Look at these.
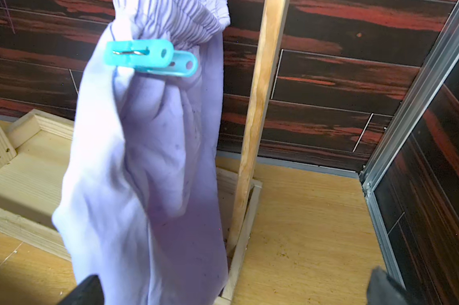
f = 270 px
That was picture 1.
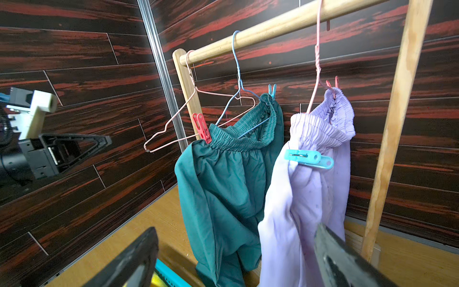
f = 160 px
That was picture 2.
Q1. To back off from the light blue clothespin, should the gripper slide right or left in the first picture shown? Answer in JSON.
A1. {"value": "right"}

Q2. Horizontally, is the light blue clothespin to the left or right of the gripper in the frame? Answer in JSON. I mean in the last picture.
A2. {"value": "right"}

